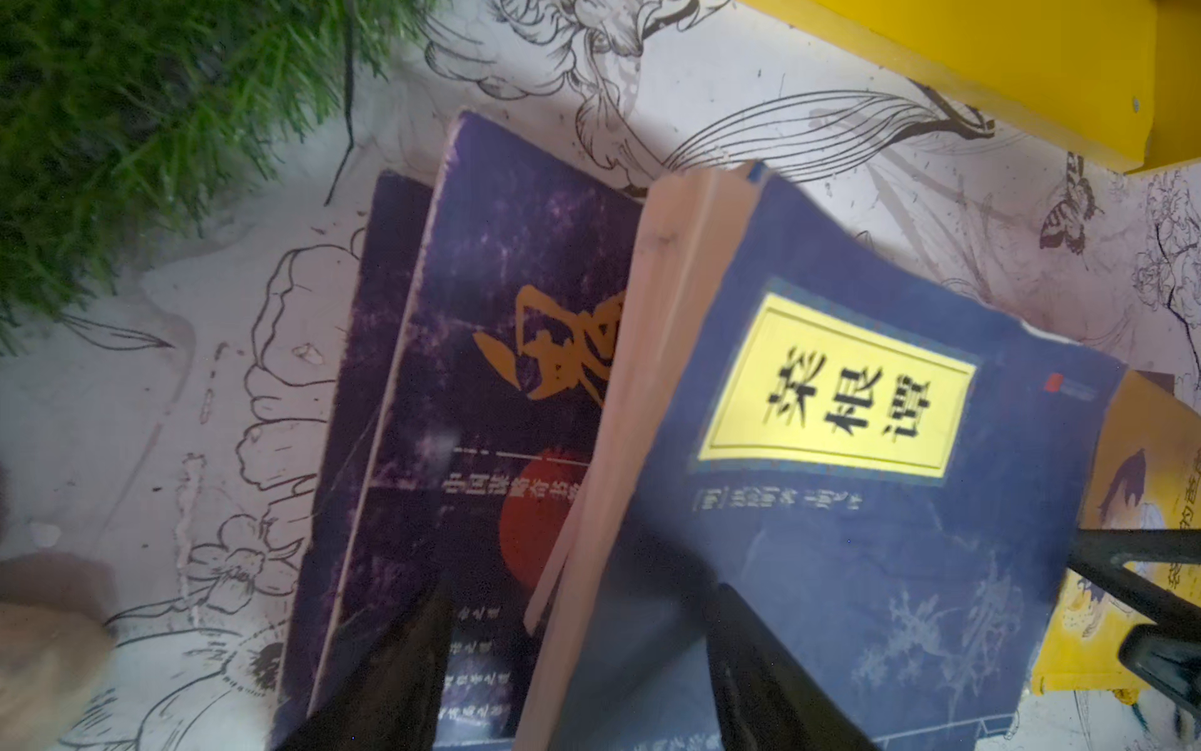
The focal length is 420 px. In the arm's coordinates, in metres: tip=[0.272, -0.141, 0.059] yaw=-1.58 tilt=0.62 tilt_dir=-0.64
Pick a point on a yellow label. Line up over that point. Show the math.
Yellow label: pixel (832, 395)
Spot straight below the gripper: (573, 610)
Offset right in the image ~ 0.052 m
Offset up in the image ~ 0.045 m
Image right, in the arm's axes = (cos(yaw), sin(yaw)) = (cos(-1.58), sin(-1.58)) = (-0.009, -1.000)
Image up, in the arm's axes = (-sin(yaw), cos(yaw)) = (1.000, -0.009)
Move = offset right * image right + offset up * image up = 0.052 * (-0.009, -1.000) + 0.045 * (1.000, -0.009) = (0.045, -0.052) m
Target = tip + move = (0.272, -0.141) + (0.045, -0.052) = (0.317, -0.193) m
Distance to move = sqrt(0.045**2 + (-0.052)**2) = 0.069 m
Lined up to begin with (within 0.02 m)? 0.069 >= 0.02, so no
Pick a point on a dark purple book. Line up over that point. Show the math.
Dark purple book: pixel (402, 196)
Spot straight below the gripper: (573, 610)
Offset right in the image ~ -0.036 m
Offset up in the image ~ 0.092 m
Image right, in the arm's axes = (cos(yaw), sin(yaw)) = (cos(-1.58), sin(-1.58)) = (-0.009, -1.000)
Image up, in the arm's axes = (-sin(yaw), cos(yaw)) = (1.000, -0.009)
Move = offset right * image right + offset up * image up = -0.036 * (-0.009, -1.000) + 0.092 * (1.000, -0.009) = (0.092, 0.035) m
Target = tip + move = (0.272, -0.141) + (0.092, 0.035) = (0.364, -0.106) m
Distance to move = sqrt(0.092**2 + 0.035**2) = 0.098 m
Lined up to begin with (within 0.02 m)? 0.098 >= 0.02, so no
